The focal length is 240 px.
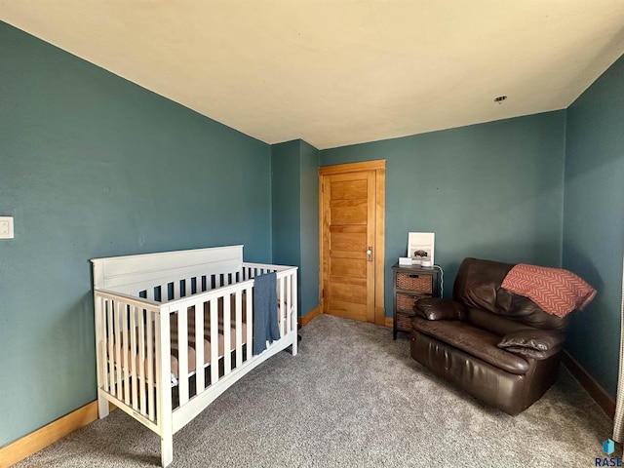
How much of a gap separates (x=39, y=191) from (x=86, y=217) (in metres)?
0.26

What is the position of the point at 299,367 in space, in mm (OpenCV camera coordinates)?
(-112, 1218, 2229)

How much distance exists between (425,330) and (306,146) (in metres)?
2.53

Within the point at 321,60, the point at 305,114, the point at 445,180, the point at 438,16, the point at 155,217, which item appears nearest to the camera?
the point at 438,16

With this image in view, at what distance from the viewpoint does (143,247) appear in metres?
1.92

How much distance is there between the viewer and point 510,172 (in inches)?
101

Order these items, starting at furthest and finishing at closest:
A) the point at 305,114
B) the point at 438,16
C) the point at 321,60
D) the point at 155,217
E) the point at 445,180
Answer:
the point at 445,180 > the point at 305,114 > the point at 155,217 > the point at 321,60 > the point at 438,16

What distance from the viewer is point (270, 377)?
2061mm

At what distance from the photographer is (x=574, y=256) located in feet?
6.99

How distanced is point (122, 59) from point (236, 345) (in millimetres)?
2072

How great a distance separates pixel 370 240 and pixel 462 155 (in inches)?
56.4

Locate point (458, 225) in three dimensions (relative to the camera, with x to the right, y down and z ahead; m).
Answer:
(1.70, -0.10, 2.82)

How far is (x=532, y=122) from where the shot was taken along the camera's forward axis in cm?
245

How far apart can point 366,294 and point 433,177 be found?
67.4 inches

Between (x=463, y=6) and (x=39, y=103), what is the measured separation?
2365 millimetres

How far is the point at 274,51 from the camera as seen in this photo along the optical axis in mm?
1516

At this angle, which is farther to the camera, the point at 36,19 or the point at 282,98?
the point at 282,98

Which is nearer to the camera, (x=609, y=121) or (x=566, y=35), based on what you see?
(x=566, y=35)

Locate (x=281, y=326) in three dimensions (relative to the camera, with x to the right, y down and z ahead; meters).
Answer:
(-0.28, 0.84, 2.21)

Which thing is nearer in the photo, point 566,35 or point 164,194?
point 566,35

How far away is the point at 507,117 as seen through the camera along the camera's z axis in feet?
8.30

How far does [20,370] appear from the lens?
53.6 inches

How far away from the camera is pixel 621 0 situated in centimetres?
117
